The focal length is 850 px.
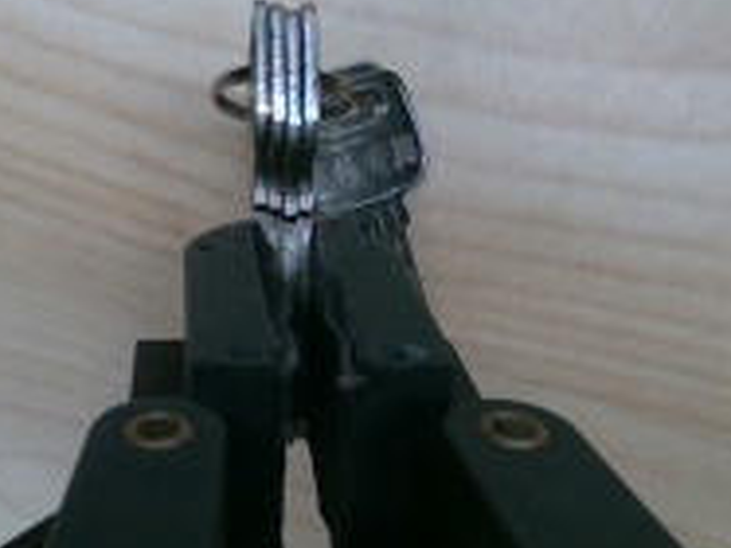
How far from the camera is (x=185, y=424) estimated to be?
0.073m

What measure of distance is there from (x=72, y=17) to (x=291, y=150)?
0.191 ft

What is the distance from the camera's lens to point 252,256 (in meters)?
0.098

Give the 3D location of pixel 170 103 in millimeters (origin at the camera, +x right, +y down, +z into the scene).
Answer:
(-32, -28, 137)

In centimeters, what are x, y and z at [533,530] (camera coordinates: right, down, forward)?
(1.2, 1.8, 6.4)

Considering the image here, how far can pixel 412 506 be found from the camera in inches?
3.21

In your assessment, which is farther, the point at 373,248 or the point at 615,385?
the point at 615,385

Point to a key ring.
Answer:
[287,123]

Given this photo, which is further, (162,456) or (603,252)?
(603,252)

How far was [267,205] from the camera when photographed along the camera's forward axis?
10.6 centimetres

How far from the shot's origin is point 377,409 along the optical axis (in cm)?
7.9

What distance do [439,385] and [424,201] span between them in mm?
65

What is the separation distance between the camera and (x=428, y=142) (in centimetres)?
14.0

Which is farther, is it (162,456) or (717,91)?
(717,91)

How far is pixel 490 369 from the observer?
0.477 feet

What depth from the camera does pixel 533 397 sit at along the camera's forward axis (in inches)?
5.77

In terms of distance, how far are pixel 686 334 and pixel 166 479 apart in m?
0.106
